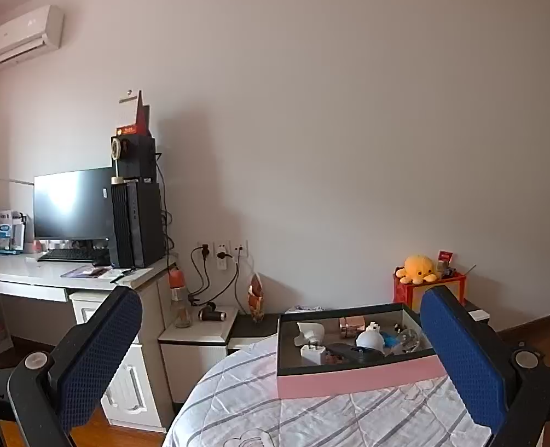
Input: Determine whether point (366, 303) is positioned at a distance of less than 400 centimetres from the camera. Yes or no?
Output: yes
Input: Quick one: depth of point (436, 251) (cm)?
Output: 163.1 centimetres
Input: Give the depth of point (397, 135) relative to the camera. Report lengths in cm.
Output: 158.7 centimetres
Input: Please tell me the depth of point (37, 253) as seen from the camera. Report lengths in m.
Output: 1.647 metres
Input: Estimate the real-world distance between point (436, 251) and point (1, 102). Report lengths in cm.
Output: 291.1 centimetres
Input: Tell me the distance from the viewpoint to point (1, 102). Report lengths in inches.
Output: 65.2 inches
